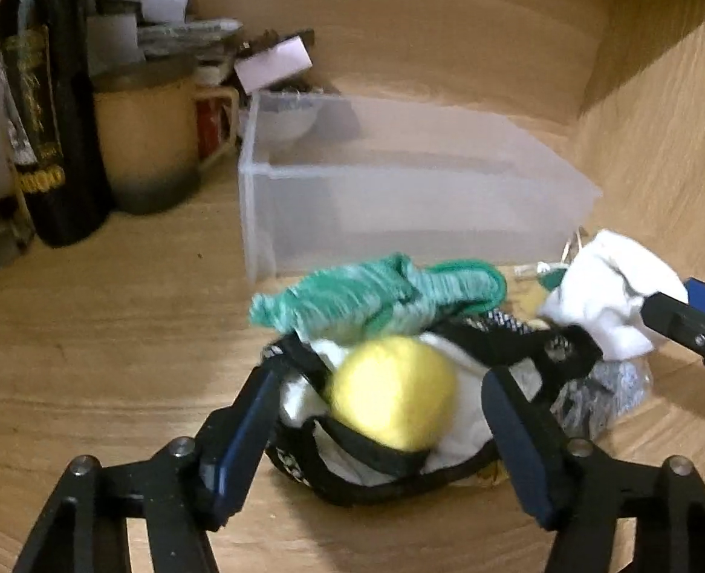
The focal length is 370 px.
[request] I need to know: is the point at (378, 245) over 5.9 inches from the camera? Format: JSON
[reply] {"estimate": true}
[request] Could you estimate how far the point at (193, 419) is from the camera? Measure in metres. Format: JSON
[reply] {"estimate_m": 0.149}
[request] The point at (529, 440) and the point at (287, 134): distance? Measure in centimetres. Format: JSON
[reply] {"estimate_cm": 31.2}
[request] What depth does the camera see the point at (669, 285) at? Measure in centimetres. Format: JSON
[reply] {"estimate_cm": 15.0}
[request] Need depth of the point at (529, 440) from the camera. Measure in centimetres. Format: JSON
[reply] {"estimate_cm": 7.0}
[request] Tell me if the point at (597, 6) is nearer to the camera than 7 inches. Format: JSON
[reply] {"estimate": false}
